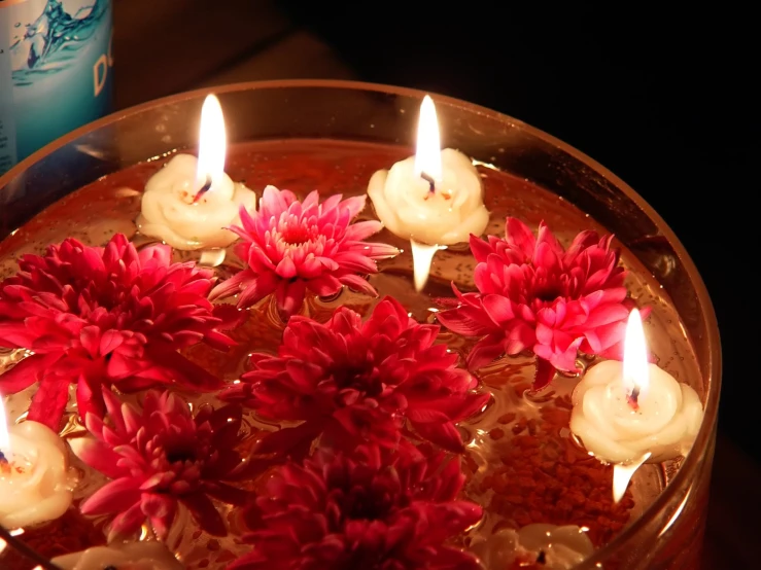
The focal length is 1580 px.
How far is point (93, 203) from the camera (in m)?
0.592
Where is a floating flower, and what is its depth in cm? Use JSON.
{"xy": [358, 382], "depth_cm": 49.6}
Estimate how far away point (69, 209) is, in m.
0.588
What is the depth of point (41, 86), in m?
0.596
